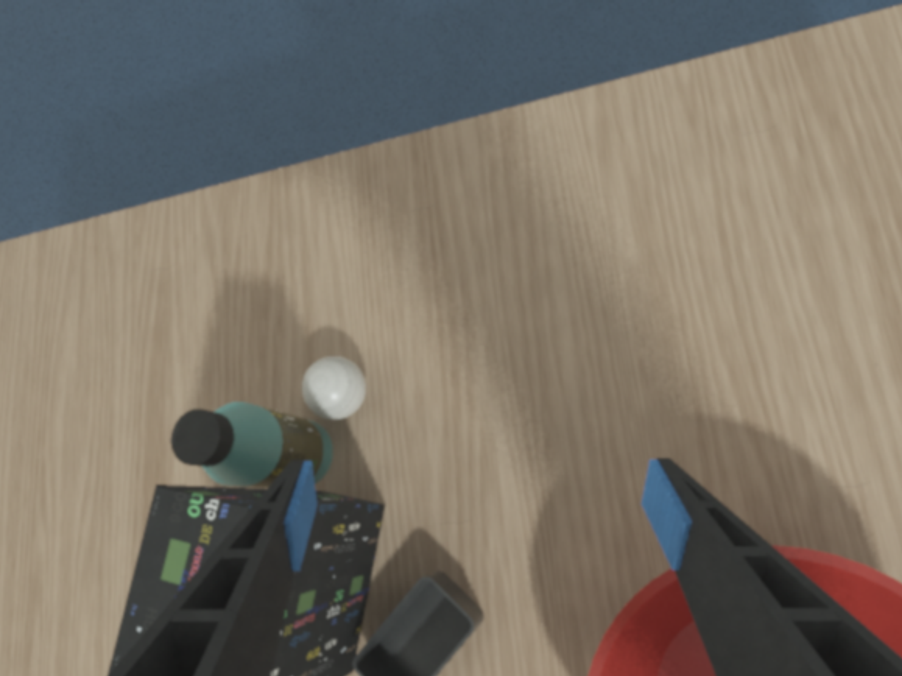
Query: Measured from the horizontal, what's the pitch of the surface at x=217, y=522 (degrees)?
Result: Roughly 0 deg
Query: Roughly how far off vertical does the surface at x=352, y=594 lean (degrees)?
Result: Roughly 0 deg
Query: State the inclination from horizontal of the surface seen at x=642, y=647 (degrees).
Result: Roughly 58 deg
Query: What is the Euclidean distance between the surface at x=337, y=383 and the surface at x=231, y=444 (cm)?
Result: Roughly 8.5 centimetres
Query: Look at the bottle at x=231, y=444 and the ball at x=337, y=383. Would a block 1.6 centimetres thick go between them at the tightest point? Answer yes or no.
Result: No
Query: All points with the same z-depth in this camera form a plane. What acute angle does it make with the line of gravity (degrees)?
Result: Roughly 69 deg
